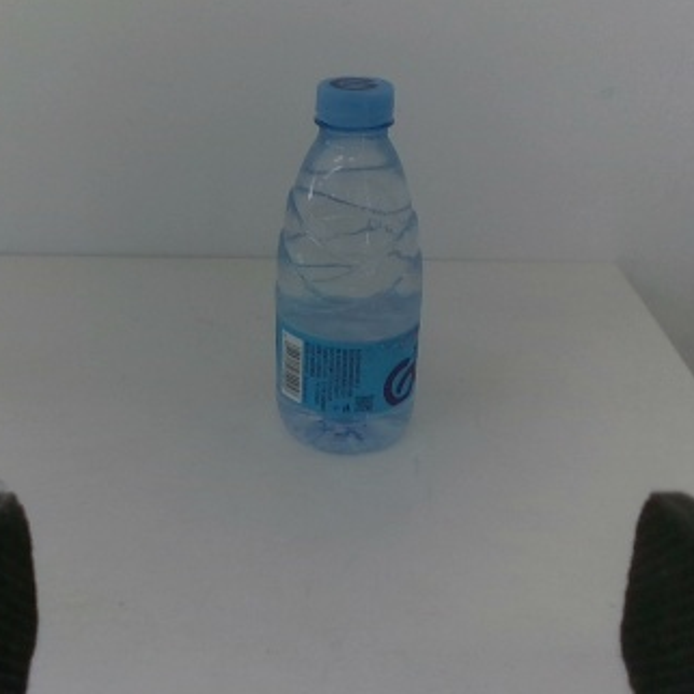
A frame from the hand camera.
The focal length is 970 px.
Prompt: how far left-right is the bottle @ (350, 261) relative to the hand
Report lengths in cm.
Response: 2 right

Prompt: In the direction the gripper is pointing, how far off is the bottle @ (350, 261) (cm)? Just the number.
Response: 29

